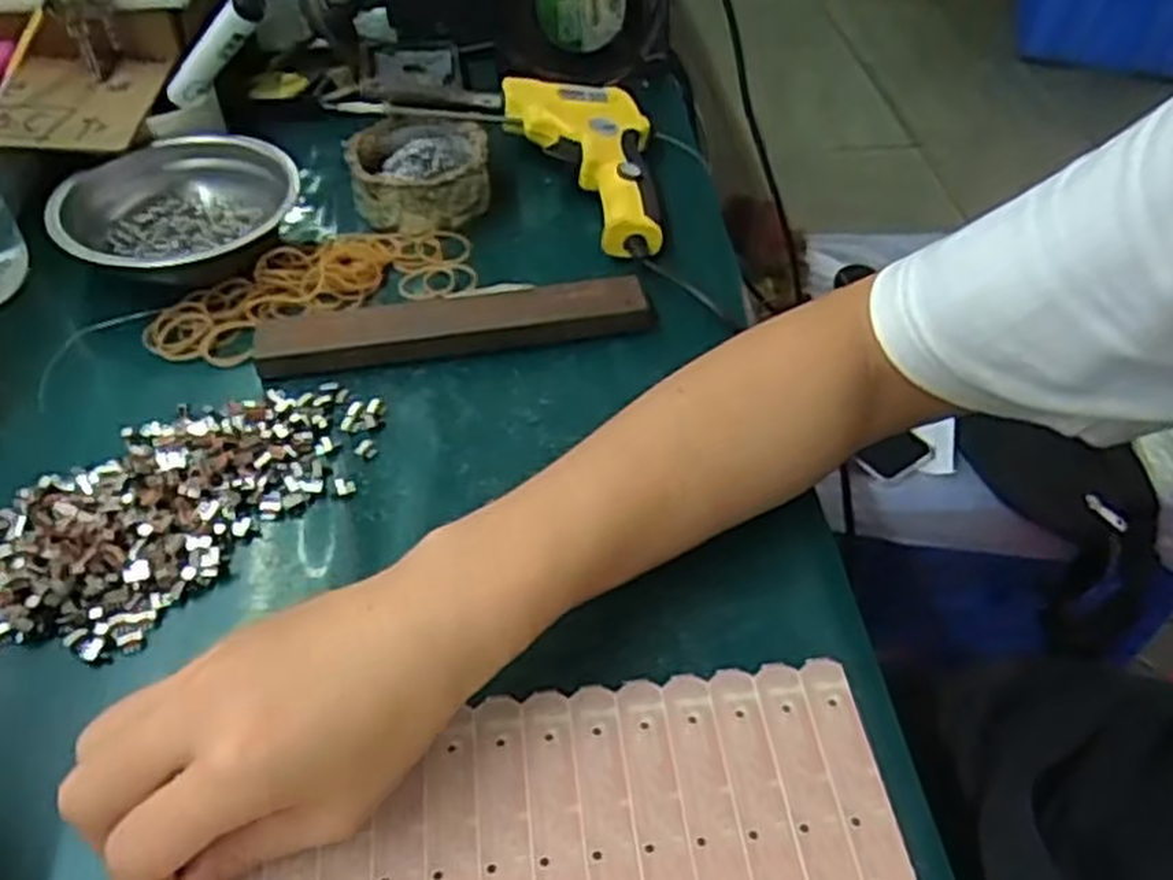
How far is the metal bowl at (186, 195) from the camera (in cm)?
51.6
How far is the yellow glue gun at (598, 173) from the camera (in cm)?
54.4
